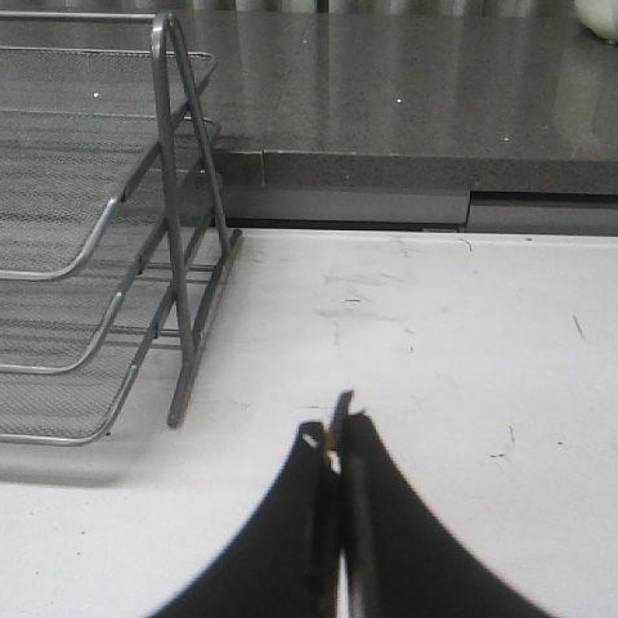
Would the gripper have to move left or right to meet the rack at [57, 254]?
left
How far forward along the approach axis does the rack at [57, 254] sit relative to the gripper's fingertips? A rough figure will do. Don't use digits.
two hundred seventy-three millimetres
